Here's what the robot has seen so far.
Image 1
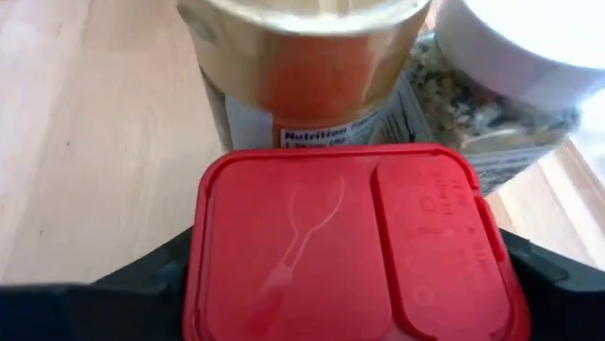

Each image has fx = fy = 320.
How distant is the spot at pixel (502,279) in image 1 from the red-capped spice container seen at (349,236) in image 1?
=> 3.1 cm
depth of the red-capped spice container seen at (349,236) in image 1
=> About 6.5 cm from the camera.
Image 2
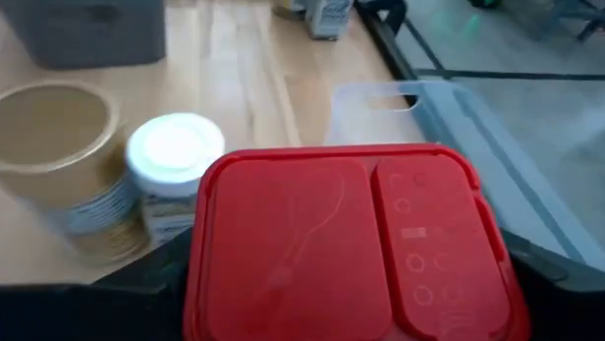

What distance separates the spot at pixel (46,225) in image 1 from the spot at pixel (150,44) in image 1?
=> Roughly 12.5 cm in a straight line.
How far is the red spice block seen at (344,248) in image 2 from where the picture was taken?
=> It's 6.3 cm away.
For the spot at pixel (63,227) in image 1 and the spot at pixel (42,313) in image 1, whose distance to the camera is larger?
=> The spot at pixel (63,227) in image 1 is further away.
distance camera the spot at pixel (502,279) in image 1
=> Roughly 6.3 cm.
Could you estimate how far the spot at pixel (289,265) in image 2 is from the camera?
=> Somewhere near 6.2 cm.
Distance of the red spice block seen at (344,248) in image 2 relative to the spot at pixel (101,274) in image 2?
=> Roughly 21.4 cm.
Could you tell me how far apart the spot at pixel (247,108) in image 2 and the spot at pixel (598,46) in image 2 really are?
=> Close to 368.8 cm.
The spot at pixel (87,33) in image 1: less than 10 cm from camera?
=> No.
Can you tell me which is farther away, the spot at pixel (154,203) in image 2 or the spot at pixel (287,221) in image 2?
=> the spot at pixel (154,203) in image 2
